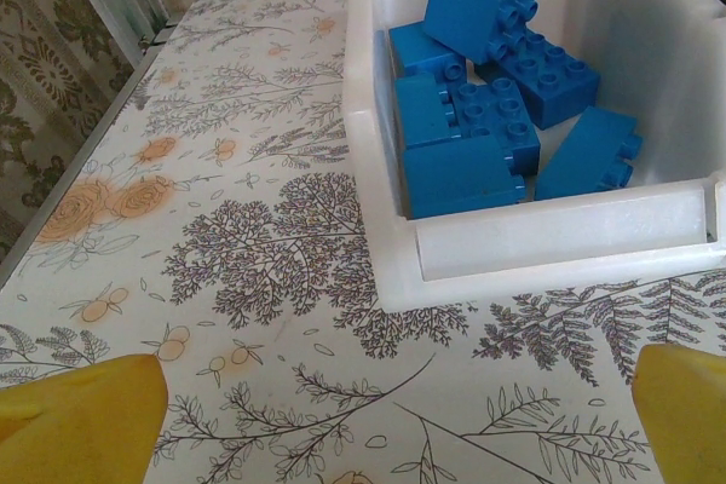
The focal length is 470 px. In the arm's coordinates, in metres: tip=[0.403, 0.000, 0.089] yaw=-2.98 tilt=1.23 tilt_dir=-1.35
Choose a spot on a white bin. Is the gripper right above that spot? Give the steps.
White bin: pixel (679, 62)
Going straight down, the gripper lands at: (433, 472)
Offset right in the picture ≈ 0.096 m
Offset up in the picture ≈ 0.102 m
Picture right, in the arm's axes = (cos(yaw), sin(yaw)) = (cos(-2.98), sin(-2.98)) = (-0.987, -0.161)
Picture up, in the arm's axes = (-sin(yaw), cos(yaw)) = (0.161, -0.987)
Move = offset right * picture right + offset up * picture up = 0.096 * (-0.987, -0.161) + 0.102 * (0.161, -0.987) = (-0.078, -0.116) m
Target = tip + move = (0.403, 0.000) + (-0.078, -0.116) = (0.325, -0.116) m
Distance to move = sqrt((-0.078)^2 + (-0.116)^2) = 0.140 m
Lined up (within 0.02 m)? 0.140 >= 0.02, so no
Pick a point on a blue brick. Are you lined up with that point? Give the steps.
Blue brick: pixel (479, 10)
Going straight down, the gripper lands at: (433, 472)
Offset right in the picture ≈ 0.039 m
Offset up in the picture ≈ 0.168 m
Picture right, in the arm's axes = (cos(yaw), sin(yaw)) = (cos(-2.98), sin(-2.98)) = (-0.987, -0.161)
Picture up, in the arm's axes = (-sin(yaw), cos(yaw)) = (0.161, -0.987)
Move = offset right * picture right + offset up * picture up = 0.039 * (-0.987, -0.161) + 0.168 * (0.161, -0.987) = (-0.011, -0.172) m
Target = tip + move = (0.403, 0.000) + (-0.011, -0.172) = (0.392, -0.172) m
Distance to move = sqrt((-0.011)^2 + (-0.172)^2) = 0.172 m
Lined up (within 0.02 m)? 0.172 >= 0.02, so no
